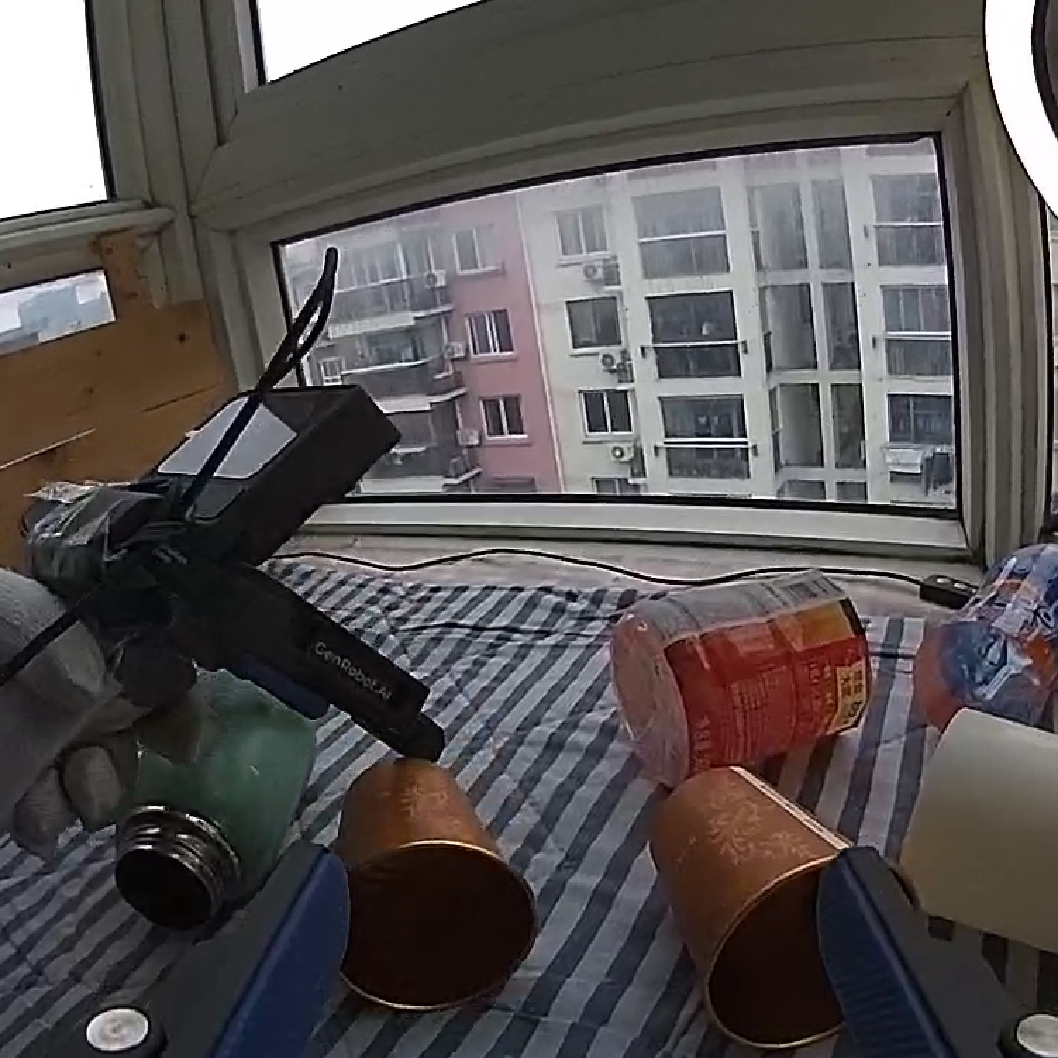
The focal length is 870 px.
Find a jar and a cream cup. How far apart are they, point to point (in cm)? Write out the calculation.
Jar: at (745, 669), depth ≈ 34.8 cm
Cream cup: at (1055, 853), depth ≈ 23.4 cm
Gap in the image plane ≈ 9.5 cm
Depth gap = 34.8 - 23.4 = 11.4 cm
Total distance = √(gap in the image plane² + depth gap²) = √(9.5² + 11.4²) = 14.8 cm
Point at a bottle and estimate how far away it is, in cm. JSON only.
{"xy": [1013, 634], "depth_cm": 35.2}
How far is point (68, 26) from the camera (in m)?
0.612
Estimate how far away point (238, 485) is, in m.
0.256
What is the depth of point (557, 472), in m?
0.770
